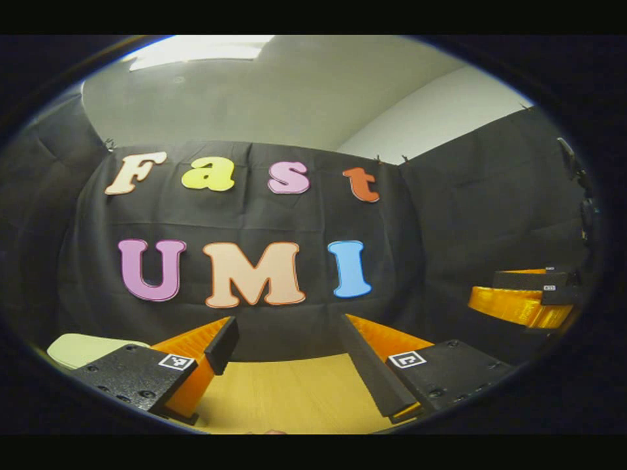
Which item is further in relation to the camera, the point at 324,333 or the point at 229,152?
the point at 229,152

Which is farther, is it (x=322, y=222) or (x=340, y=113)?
(x=340, y=113)

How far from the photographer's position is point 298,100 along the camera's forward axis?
5.762 feet

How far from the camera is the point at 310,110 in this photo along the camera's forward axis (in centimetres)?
193.4

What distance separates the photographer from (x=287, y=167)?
3.085 ft

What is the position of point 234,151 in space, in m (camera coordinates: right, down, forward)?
(-0.390, -0.487, 0.917)

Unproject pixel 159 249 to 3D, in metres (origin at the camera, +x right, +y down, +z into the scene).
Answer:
(-0.545, 0.059, 0.580)

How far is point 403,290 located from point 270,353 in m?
0.590

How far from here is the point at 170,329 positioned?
541mm

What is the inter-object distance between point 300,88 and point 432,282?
2178 millimetres

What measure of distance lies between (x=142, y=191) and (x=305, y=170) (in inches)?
30.50

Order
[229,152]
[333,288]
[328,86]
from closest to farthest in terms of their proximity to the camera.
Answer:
1. [333,288]
2. [229,152]
3. [328,86]

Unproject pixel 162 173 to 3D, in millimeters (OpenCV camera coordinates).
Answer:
(-675, -324, 716)

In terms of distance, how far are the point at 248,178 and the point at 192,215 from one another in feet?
1.038

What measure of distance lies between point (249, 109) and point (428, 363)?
96.66 inches

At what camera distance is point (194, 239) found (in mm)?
645

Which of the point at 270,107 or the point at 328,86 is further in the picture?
the point at 270,107

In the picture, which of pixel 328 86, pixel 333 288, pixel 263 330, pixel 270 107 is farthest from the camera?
pixel 270 107

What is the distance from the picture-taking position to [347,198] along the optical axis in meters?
0.901

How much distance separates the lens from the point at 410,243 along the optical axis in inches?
32.97

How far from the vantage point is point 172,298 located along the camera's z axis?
0.564 meters

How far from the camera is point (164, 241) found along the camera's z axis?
59.9 cm

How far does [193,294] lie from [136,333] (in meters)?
0.358
